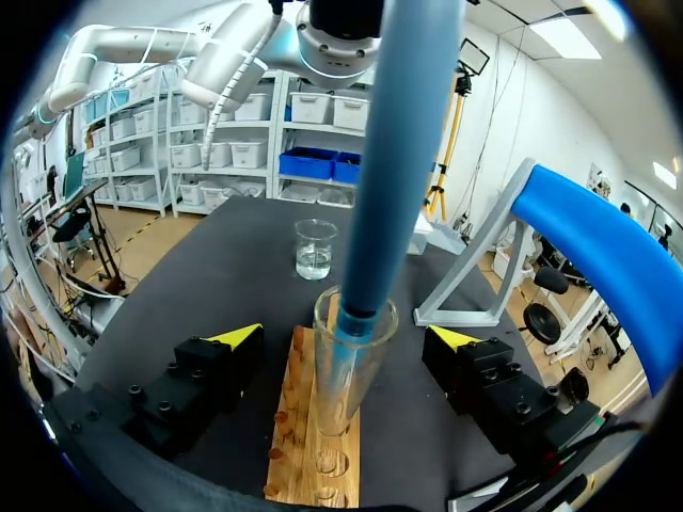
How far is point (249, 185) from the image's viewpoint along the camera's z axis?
6.312 ft

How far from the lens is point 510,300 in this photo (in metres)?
1.60

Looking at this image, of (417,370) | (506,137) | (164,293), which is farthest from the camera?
(506,137)

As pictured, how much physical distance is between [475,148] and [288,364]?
2559 mm

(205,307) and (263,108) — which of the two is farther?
(263,108)

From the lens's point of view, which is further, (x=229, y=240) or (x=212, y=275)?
(x=229, y=240)

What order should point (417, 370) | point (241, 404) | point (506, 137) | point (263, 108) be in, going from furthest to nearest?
point (506, 137), point (263, 108), point (417, 370), point (241, 404)

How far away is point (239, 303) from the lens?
0.978 feet

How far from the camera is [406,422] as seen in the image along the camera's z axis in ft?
0.60

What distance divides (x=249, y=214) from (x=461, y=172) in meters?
2.30

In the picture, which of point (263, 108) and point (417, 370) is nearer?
point (417, 370)

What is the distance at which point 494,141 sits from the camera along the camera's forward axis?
6.195ft

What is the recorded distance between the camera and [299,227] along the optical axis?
0.35 metres

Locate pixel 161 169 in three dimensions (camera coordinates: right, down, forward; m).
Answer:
(-1.996, -0.869, 1.707)

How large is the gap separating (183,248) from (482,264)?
245.2 centimetres

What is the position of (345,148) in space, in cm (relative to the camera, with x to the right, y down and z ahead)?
(-1.0, -99.3, 207.2)

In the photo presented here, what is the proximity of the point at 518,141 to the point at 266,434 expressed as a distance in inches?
120.36

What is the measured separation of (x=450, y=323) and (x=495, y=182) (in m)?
2.59

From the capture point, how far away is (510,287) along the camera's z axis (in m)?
0.27

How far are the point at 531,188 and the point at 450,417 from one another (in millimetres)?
277

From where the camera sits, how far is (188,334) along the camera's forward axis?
0.23 meters

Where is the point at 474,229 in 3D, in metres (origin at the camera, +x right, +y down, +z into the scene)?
(1.591, -0.242, 2.471)

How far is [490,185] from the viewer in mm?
2163
